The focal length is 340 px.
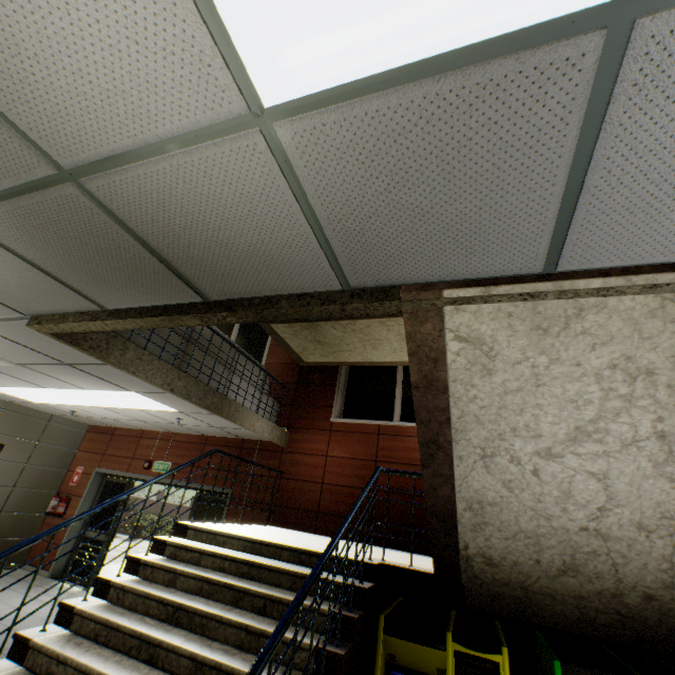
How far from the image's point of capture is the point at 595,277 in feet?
5.03

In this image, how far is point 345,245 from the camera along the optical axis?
1.63 metres

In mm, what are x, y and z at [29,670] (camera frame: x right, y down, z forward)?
(-2446, 2638, 2676)

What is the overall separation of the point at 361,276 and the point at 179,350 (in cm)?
383

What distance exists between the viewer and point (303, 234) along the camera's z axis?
1.61 m

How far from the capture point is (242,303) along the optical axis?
2.21 meters

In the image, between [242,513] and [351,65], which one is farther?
[242,513]

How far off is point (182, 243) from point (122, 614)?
3.49m

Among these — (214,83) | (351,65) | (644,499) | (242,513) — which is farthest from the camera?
(242,513)

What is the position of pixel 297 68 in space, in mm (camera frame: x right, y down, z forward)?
(-117, -798, 1000)

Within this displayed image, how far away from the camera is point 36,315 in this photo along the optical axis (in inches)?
118

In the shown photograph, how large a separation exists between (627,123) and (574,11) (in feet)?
1.25

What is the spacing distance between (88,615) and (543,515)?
3.91 m

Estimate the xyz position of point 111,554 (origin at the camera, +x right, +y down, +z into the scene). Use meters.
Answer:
(-9.00, 8.62, 13.43)

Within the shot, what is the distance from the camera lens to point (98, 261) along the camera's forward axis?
206 centimetres

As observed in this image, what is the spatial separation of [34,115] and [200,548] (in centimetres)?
417

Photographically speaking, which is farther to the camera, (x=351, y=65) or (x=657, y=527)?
(x=657, y=527)

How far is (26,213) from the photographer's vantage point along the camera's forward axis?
1765 mm

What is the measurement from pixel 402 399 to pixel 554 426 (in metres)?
5.01

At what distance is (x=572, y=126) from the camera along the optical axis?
40.5 inches

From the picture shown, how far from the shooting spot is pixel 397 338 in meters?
6.05

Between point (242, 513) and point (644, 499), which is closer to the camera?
point (644, 499)

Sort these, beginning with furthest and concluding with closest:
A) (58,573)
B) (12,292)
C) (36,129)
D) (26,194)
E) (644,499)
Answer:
(58,573) → (12,292) → (644,499) → (26,194) → (36,129)
